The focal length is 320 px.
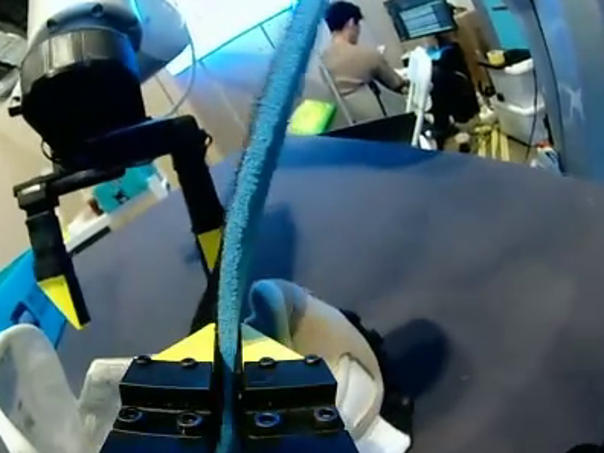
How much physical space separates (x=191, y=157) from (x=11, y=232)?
101.50 inches

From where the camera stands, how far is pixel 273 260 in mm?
378

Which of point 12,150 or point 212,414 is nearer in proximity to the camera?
point 212,414

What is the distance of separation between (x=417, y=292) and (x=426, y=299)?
0.039 ft

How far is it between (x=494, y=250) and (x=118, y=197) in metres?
1.658

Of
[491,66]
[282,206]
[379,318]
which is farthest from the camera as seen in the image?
[491,66]

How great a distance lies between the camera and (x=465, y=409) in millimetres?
150

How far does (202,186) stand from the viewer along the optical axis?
0.192 metres

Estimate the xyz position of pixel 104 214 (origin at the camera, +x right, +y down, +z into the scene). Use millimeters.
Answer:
(-1045, -54, 1491)

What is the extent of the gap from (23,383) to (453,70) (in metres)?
2.576

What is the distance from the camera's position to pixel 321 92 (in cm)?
199.1

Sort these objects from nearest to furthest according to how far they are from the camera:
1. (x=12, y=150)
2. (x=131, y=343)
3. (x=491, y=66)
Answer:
(x=131, y=343)
(x=491, y=66)
(x=12, y=150)

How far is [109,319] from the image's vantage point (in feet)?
1.344

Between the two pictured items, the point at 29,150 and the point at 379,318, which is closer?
the point at 379,318

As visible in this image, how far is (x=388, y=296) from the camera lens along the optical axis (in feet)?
0.843

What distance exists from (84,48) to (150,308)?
0.365m

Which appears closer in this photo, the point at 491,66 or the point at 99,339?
the point at 99,339

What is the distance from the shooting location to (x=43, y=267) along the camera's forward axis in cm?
14.6

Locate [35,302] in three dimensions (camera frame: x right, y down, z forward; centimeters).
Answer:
(-43.6, 14.3, 39.7)

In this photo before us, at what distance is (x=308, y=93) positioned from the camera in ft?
6.799

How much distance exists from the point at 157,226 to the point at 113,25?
1.902 feet

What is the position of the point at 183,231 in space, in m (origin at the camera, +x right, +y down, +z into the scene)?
(-0.226, 0.010, 0.592)

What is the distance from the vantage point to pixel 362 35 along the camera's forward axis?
211.2 cm
